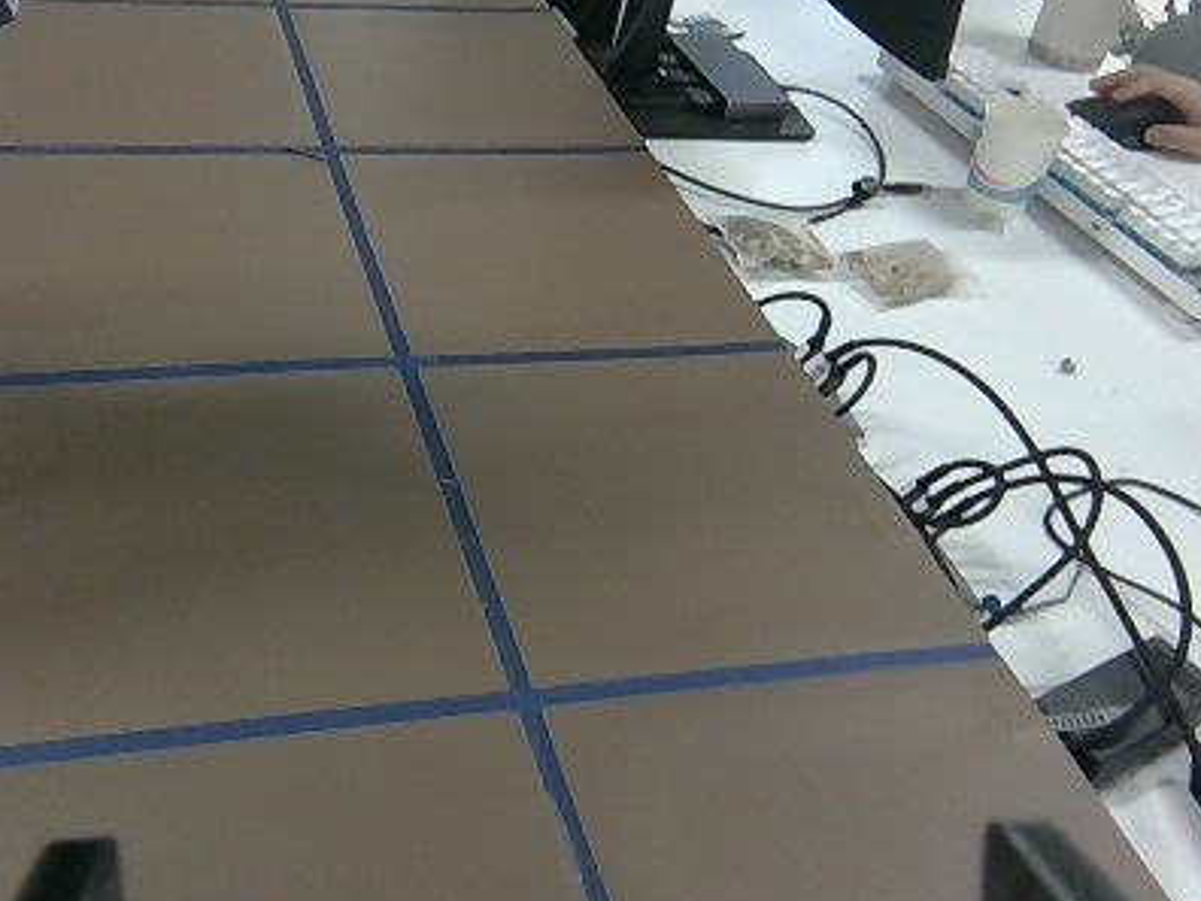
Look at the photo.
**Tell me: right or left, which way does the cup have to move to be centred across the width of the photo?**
left

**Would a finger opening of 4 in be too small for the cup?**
No.

